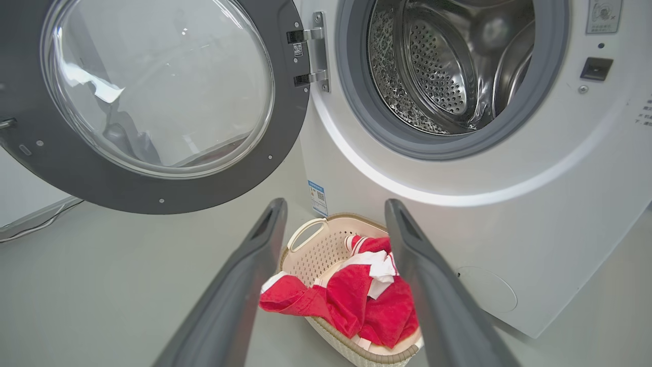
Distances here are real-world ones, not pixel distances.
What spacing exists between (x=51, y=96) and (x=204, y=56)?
0.610 feet

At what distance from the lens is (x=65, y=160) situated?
12.55 inches

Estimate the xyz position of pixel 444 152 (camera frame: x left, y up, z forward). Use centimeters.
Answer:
(-18.9, 7.5, 39.3)

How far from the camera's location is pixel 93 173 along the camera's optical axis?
0.344m

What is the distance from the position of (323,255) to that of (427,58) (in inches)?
23.94

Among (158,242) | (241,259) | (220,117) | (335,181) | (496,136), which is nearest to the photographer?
(241,259)

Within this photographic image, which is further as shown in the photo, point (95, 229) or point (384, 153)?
point (95, 229)

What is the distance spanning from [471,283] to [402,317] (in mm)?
146

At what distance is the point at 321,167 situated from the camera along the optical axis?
0.608m

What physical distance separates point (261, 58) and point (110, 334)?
25.99 inches

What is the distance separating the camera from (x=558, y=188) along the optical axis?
0.972ft

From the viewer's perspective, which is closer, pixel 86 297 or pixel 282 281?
pixel 282 281

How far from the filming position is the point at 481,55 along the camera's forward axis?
1.906 feet

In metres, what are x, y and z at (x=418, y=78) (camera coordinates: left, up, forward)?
(-0.277, 0.359, 0.735)

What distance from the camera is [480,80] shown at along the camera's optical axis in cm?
60.5

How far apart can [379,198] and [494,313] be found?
31.2cm

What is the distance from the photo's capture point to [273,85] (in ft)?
1.398

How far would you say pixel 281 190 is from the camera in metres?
0.926

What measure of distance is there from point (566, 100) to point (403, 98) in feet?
1.650

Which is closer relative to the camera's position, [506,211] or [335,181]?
[506,211]

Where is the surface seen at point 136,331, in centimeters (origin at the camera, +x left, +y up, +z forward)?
(41.5, -29.2, 53.8)

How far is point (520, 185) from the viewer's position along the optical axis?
0.338 m

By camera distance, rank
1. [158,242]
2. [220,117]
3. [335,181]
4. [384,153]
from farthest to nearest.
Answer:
[158,242] > [335,181] > [384,153] > [220,117]
